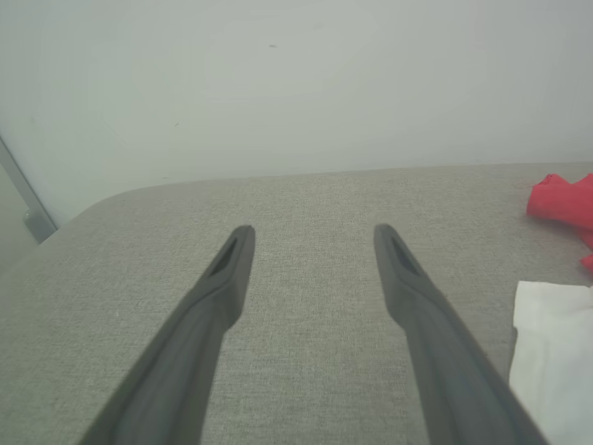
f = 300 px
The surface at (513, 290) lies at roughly 21.0cm from the camera.
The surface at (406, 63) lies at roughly 48.5cm from the camera.
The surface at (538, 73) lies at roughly 46.2cm from the camera.
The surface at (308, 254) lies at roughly 27.7cm from the camera.
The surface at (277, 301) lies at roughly 23.8cm from the camera.
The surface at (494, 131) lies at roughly 52.6cm from the camera.
